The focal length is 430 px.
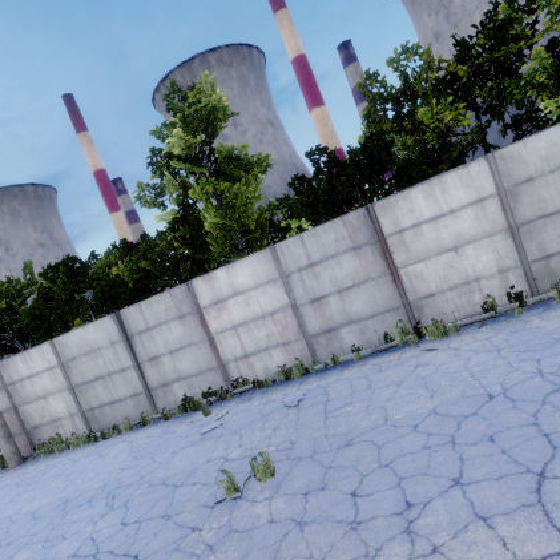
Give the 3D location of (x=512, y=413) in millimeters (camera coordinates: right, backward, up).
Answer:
(3227, -5998, -1873)

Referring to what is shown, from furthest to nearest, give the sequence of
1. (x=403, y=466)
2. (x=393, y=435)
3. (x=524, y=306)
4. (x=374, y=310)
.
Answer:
(x=374, y=310) → (x=524, y=306) → (x=393, y=435) → (x=403, y=466)

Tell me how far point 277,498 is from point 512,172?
30.1 feet

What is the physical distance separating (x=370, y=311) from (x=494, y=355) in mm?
3960

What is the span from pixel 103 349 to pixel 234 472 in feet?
28.1

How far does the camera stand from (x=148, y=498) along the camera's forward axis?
7.58 metres

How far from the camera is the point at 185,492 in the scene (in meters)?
7.23

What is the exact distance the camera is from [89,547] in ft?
21.4

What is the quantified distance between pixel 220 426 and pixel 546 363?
22.9 feet

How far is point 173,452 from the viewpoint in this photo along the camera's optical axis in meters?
9.56

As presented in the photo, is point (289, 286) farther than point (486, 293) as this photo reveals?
Yes

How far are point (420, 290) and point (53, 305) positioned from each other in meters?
16.9

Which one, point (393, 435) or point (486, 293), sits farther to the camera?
point (486, 293)

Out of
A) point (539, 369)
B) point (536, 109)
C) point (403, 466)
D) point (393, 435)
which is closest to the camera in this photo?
point (403, 466)

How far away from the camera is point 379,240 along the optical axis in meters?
11.6

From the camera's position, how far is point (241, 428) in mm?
9465

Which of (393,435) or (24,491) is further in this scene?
(24,491)

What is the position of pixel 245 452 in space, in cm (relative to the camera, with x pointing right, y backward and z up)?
(-69, -802, -338)

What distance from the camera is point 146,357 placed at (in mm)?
13775

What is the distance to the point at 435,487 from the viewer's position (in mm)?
4958

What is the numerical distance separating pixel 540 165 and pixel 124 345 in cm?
1267

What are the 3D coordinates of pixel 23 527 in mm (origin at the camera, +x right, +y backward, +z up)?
(-5483, -8409, -5283)

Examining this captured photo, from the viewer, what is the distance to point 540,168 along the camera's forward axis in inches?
413
